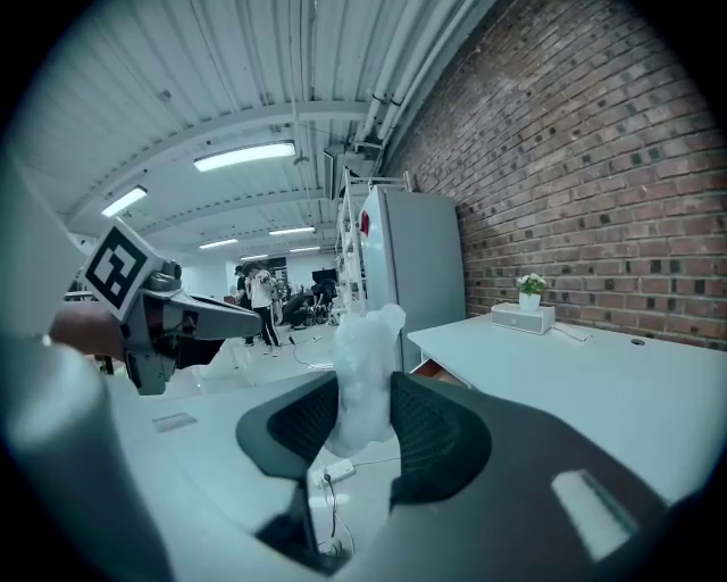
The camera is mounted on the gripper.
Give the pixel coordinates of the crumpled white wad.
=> [366, 342]
